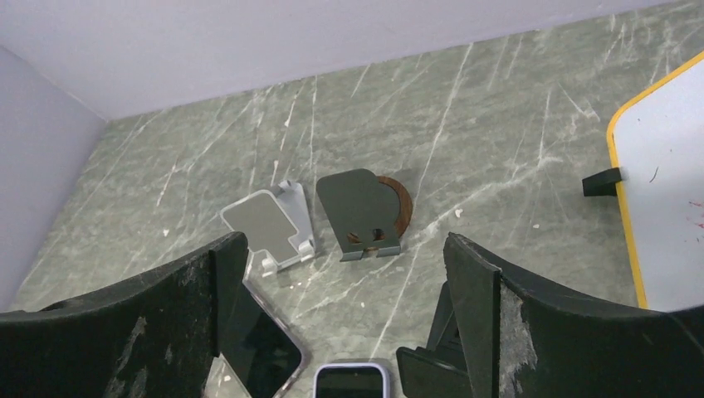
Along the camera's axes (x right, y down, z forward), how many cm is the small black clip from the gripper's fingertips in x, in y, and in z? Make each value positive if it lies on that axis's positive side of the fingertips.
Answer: (22.1, -3.2, 16.8)
